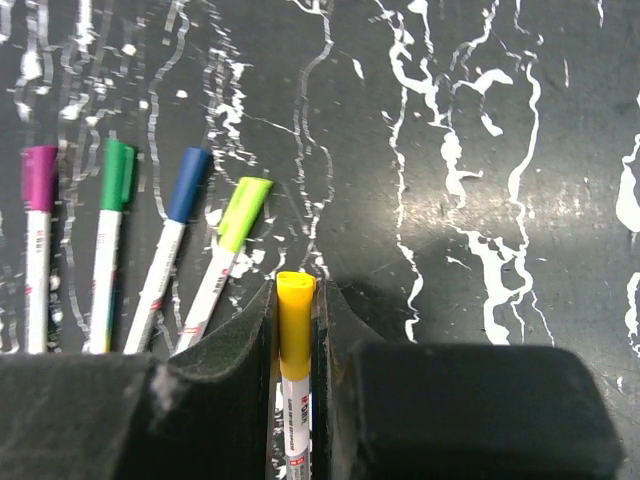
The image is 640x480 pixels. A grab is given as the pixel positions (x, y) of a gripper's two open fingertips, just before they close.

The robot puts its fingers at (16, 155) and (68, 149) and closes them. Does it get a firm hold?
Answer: No

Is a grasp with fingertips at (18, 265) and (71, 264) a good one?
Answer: Yes

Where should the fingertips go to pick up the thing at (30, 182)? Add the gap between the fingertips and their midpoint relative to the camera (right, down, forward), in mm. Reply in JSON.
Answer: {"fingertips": [[26, 244], [63, 247]], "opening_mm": 32, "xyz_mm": [-178, 2, 250]}

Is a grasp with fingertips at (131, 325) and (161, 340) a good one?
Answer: No

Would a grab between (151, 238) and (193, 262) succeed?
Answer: Yes

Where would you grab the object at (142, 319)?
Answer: [[150, 242], [193, 262]]

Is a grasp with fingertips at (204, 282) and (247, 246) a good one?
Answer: No

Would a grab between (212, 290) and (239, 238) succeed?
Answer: No

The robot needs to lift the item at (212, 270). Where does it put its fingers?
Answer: [[202, 251], [250, 279]]

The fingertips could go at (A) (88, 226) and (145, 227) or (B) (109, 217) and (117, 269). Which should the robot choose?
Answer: A

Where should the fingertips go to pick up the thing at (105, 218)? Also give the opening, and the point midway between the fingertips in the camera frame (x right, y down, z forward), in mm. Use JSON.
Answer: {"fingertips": [[93, 240], [134, 247]], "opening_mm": 31, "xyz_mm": [-124, 0, 234]}

